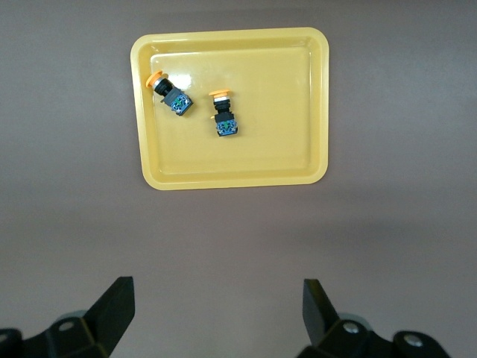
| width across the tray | 33.3 centimetres |
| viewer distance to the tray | 51.2 centimetres |
